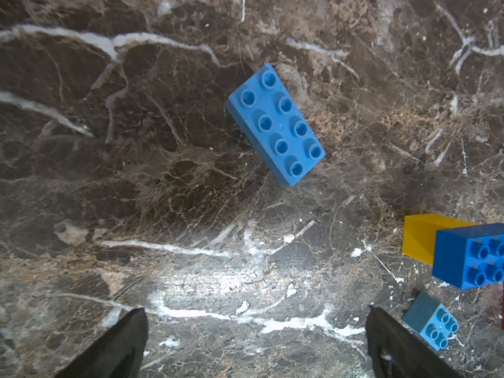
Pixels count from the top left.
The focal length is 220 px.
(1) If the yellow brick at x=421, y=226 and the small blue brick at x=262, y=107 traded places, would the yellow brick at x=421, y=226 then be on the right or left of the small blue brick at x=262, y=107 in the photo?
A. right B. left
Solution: B
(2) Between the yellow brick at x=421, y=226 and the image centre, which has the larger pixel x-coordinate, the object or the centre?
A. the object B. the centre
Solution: A
